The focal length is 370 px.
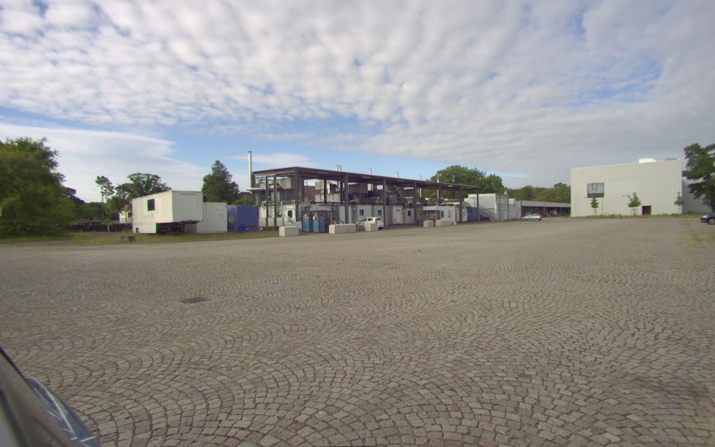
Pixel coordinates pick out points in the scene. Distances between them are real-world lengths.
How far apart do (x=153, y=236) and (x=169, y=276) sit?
70.0ft

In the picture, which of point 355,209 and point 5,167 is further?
point 355,209

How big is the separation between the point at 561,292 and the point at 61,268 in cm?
1633

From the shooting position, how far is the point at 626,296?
22.2 feet

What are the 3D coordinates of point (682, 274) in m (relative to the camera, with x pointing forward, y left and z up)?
(8.54, -7.59, -1.17)

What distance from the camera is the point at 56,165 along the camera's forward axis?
141ft

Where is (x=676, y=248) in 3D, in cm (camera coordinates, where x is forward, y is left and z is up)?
(1410, -1230, -97)

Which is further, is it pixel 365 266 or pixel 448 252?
pixel 448 252

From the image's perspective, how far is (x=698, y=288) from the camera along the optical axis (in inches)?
283

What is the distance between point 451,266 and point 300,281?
178 inches

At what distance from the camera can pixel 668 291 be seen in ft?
23.0

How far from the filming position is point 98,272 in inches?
503

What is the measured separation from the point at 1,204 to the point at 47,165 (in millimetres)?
9316

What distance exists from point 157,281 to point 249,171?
35856 millimetres

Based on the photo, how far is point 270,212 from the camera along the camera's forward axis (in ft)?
143

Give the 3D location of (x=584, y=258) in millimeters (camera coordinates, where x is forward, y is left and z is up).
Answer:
(11725, -7354, -1104)

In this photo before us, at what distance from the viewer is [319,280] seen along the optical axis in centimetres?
976

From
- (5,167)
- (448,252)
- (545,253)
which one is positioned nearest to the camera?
(545,253)

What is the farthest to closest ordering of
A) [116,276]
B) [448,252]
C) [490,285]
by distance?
[448,252] > [116,276] > [490,285]

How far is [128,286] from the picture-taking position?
33.1 feet

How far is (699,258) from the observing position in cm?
1082

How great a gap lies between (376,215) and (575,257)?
41726 millimetres
